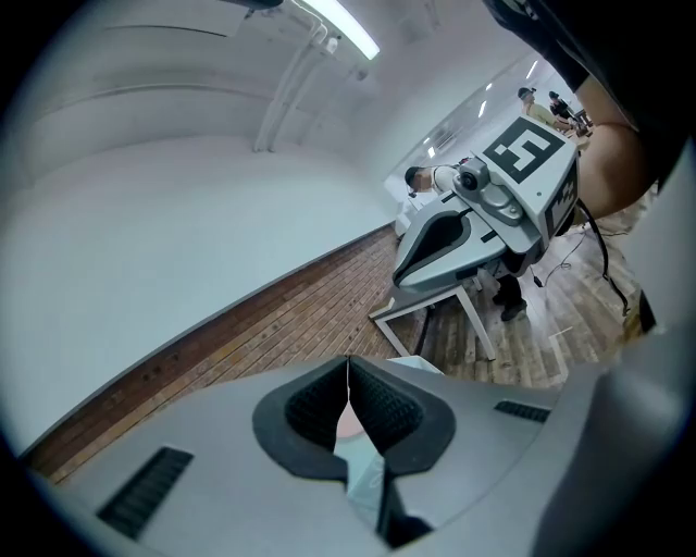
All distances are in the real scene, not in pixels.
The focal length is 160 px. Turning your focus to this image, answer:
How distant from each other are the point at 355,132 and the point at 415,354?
3.737 meters

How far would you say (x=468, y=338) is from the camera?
1395mm

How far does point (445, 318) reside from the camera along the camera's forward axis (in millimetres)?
1966

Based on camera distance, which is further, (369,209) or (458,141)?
(458,141)

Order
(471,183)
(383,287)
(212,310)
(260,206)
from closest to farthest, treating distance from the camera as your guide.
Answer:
1. (471,183)
2. (212,310)
3. (260,206)
4. (383,287)

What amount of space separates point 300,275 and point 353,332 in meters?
0.629

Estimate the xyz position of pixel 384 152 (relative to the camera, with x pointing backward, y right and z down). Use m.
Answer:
(-2.520, 0.675, -2.225)

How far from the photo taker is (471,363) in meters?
1.136

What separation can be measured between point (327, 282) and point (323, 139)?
2.440 meters

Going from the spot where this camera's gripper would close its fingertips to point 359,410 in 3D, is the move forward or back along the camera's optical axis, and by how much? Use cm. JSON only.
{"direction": "back", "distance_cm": 2.0}

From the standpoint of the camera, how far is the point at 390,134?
230.8 centimetres

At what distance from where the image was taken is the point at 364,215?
208.2 centimetres

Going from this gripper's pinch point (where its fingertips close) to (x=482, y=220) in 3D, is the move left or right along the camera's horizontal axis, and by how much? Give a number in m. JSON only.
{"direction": "right", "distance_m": 0.114}

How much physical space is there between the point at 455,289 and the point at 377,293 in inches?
34.09

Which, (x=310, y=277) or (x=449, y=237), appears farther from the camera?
(x=310, y=277)

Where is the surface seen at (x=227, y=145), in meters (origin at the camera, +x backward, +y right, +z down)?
(-1.174, -1.190, -1.319)

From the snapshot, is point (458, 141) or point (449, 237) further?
point (458, 141)

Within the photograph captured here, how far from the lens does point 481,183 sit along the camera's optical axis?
11.7cm

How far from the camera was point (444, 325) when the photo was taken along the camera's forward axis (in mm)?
1852

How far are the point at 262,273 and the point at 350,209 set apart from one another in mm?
1403

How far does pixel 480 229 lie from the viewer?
0.119 meters

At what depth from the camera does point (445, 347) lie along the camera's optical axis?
1533mm

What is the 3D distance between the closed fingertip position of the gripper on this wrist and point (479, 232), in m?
0.141

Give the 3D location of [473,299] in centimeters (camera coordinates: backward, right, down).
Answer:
(-181.6, 163.3, 29.7)

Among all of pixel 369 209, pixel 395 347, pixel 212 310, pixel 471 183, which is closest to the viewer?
pixel 471 183

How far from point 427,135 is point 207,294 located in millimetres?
3483

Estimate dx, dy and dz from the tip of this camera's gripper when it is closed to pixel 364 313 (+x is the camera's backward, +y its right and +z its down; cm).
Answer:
(-138.3, 15.8, 28.9)
